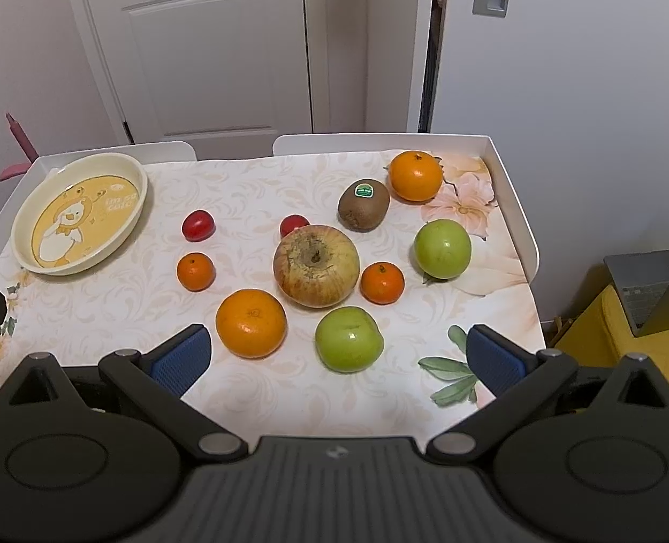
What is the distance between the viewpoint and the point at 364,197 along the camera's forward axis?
397 millimetres

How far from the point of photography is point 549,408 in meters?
0.072

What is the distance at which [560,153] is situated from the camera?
56.7 cm

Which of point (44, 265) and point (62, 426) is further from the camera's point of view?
point (44, 265)

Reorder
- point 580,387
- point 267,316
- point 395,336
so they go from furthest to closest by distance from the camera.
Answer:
point 395,336 > point 267,316 > point 580,387

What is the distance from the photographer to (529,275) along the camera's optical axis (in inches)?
14.36

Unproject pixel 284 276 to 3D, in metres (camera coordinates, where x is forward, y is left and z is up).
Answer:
(0.328, 0.041, -0.004)

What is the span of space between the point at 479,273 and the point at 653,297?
0.666 m

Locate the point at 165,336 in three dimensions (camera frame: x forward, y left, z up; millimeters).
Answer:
(347, 157, -63)

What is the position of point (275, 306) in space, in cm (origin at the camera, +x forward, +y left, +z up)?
(32.5, 4.8, -2.9)

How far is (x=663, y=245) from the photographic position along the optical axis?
79.0cm

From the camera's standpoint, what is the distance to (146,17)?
40.58 inches

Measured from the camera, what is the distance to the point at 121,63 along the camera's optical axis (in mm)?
1161

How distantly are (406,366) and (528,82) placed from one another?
0.424 metres

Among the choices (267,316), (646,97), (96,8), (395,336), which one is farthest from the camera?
(96,8)

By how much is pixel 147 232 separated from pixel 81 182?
0.165 meters

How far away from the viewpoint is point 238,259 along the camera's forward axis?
1.308ft

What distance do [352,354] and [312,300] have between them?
2.35 inches

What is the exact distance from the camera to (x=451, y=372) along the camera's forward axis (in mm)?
323

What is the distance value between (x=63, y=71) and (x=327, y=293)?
4.323ft

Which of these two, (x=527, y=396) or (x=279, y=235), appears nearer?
(x=527, y=396)

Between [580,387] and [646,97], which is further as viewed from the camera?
[646,97]

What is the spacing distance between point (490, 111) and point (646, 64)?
0.956ft
